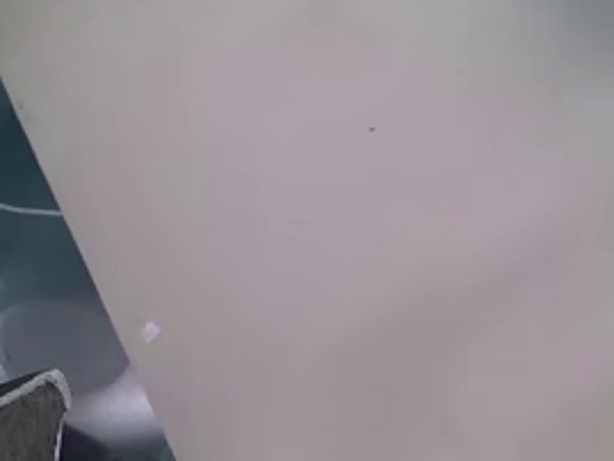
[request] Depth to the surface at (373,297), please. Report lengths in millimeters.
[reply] 210 mm
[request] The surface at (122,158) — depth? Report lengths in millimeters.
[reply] 272 mm
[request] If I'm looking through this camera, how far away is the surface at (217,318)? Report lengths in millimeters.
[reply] 227 mm
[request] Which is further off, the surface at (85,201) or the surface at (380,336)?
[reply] the surface at (85,201)
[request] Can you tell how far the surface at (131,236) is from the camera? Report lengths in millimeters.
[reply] 254 mm
